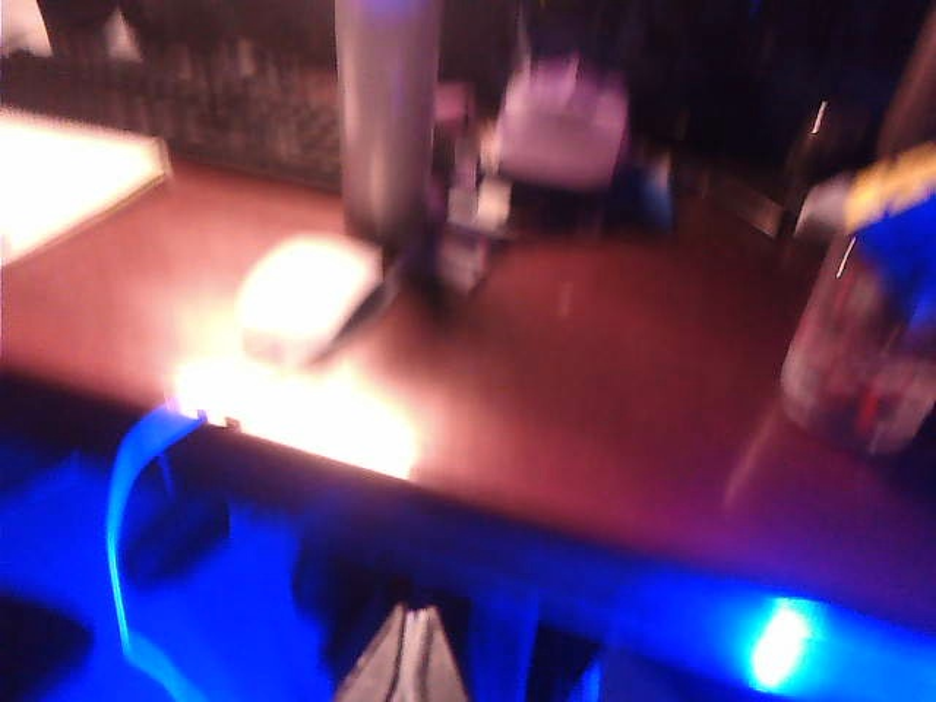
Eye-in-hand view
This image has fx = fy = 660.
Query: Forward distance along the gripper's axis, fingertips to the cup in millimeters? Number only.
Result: 214
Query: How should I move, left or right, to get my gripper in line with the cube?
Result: right
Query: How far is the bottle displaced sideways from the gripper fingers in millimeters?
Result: 58 to the left
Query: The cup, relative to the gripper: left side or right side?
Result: right
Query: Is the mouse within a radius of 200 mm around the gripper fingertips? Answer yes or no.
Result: no
